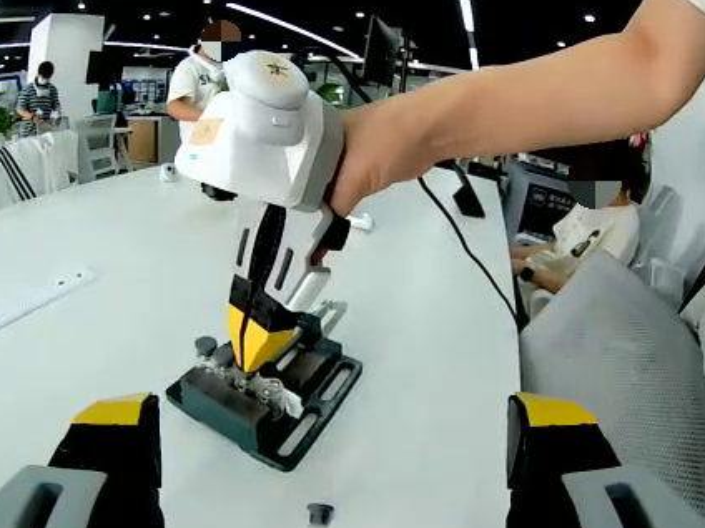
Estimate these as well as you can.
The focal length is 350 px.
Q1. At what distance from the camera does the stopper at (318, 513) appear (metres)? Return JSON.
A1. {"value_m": 0.188}

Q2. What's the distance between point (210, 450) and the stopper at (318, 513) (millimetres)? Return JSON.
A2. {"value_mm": 100}

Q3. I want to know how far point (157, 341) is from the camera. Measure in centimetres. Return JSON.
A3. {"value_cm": 32.9}

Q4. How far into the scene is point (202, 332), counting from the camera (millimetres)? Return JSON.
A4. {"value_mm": 356}

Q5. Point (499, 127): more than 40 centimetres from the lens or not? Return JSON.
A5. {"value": false}

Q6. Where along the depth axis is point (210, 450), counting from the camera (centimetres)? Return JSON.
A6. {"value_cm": 22.9}

